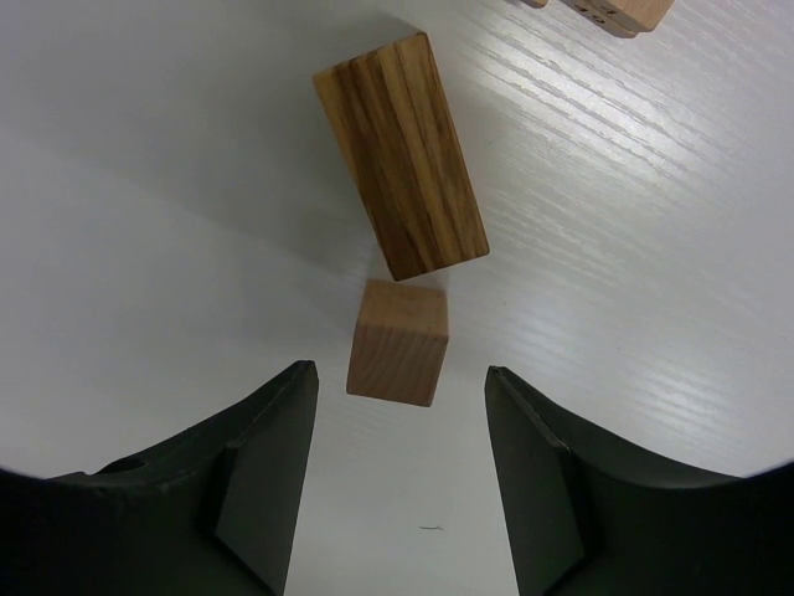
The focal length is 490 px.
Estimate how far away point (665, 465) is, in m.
0.072
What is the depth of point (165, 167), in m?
0.158
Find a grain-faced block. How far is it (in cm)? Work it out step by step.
Pixel: (385, 99)
Opposite edges: (368, 53), (436, 268)
Span in the image = √((436 - 368)² + (268 - 53)²) = 225 px
Actual span ≈ 5.8 cm
Depth = focal length × actual span / span in the image = 490 × 5.8 / 225 = 12.6 cm
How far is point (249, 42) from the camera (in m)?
0.139
